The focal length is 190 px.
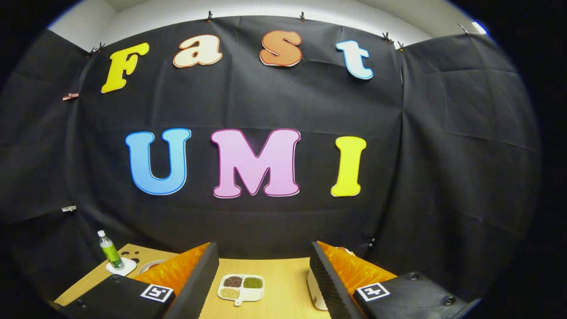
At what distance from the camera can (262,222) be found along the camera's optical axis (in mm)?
784

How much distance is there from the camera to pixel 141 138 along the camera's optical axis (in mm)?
679

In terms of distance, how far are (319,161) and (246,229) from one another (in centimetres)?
46.1

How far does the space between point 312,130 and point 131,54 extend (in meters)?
1.056

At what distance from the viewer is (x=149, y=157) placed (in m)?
0.691

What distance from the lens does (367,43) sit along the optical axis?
0.826 m

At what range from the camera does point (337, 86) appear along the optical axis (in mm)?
801

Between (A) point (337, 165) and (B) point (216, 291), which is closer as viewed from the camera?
(B) point (216, 291)

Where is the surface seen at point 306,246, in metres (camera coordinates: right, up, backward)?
(0.117, -0.473, -0.824)

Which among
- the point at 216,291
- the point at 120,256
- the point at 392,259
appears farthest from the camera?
the point at 392,259

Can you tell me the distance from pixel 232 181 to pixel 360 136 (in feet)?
2.015

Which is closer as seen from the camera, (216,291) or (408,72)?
(216,291)

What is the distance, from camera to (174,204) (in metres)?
0.721

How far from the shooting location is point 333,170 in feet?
2.686

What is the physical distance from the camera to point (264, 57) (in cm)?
74.6

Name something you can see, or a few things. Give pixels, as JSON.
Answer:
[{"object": "green bottle", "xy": [110, 250]}, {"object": "wooden table", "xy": [286, 315]}]

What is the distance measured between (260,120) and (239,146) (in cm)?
14.2

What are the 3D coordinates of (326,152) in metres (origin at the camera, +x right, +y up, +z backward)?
(0.186, 0.036, -0.808)
